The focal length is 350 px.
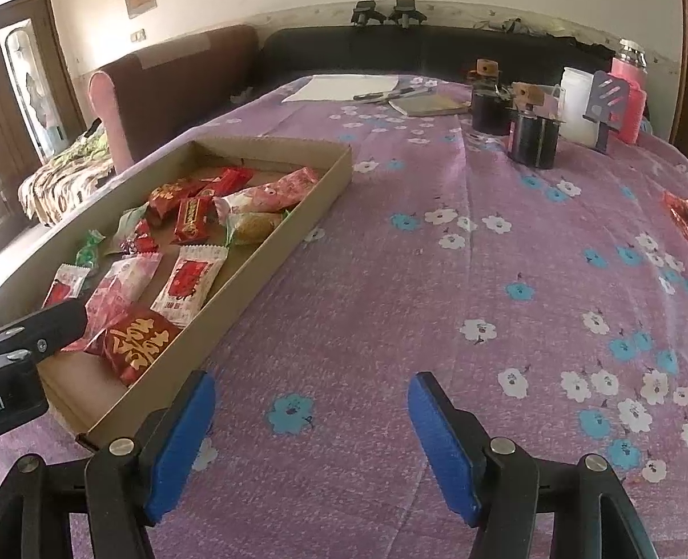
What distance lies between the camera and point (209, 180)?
31.2cm

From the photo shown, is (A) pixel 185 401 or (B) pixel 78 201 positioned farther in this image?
(B) pixel 78 201

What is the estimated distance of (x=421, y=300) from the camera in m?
0.211

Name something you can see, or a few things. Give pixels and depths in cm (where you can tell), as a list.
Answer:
- tray [289, 228]: 22.3 cm
- white cup [577, 103]: 36.1 cm
- pink bottle [635, 98]
- notebook [426, 105]: 48.9 cm

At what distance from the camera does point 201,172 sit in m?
0.362

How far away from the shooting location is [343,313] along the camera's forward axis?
206 mm

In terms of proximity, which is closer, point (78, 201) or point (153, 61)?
point (153, 61)

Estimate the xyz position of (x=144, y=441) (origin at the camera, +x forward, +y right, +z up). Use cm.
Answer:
(7.1, -4.9, -4.1)

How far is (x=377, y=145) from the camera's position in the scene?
37.9 cm

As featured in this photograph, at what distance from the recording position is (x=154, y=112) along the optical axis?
1.168 metres

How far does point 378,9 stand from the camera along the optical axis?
1.295 metres

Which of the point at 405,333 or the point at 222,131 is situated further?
the point at 222,131

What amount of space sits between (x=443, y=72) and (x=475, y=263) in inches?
54.05

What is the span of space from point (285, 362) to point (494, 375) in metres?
0.111

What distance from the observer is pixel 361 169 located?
1.111 ft

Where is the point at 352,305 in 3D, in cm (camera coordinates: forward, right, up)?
(21.0, 0.5, -1.6)

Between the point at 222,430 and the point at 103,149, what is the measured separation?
2218 millimetres

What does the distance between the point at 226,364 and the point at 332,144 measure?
21.6 cm
